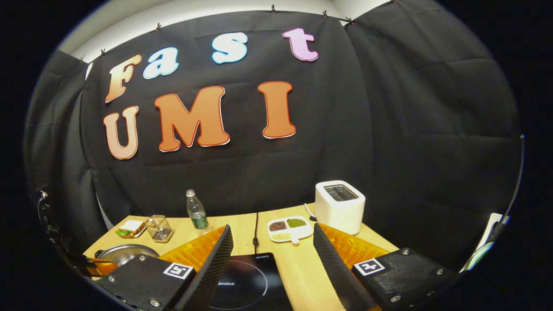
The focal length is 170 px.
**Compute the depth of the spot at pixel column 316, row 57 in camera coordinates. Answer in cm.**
The spot at pixel column 316, row 57 sits about 79.8 cm away.

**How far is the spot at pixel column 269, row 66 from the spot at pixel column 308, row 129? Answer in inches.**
Approximately 17.0 in.

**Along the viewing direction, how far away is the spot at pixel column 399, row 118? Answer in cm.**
70.3 cm or so.

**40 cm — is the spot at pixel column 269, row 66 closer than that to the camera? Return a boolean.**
False

